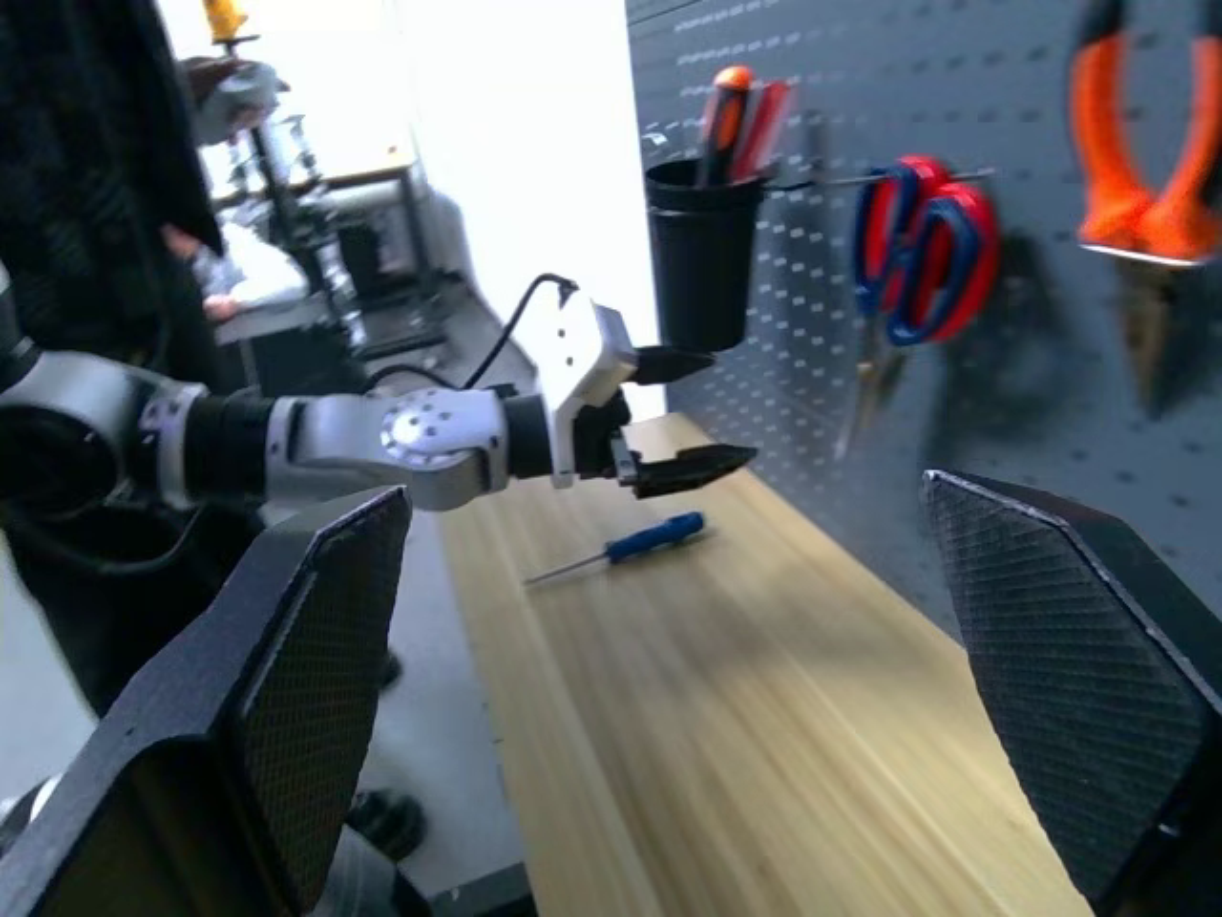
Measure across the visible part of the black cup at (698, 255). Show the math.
Actual span: about 6.7 cm
Edges: (653, 255), (751, 255)
Span in pixels = 751 - 653 = 98 px
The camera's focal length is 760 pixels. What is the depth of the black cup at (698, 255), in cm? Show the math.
Distance = focal length * actual span / span in pixels = 760 * 6.7 / 98 = 52.0 cm
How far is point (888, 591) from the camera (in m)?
0.517
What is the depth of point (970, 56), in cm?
32.8
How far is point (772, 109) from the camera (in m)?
0.454
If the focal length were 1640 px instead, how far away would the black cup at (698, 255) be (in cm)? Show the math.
Distance = focal length * actual span / span in pixels = 1640 * 6.7 / 98 = 112.1 cm
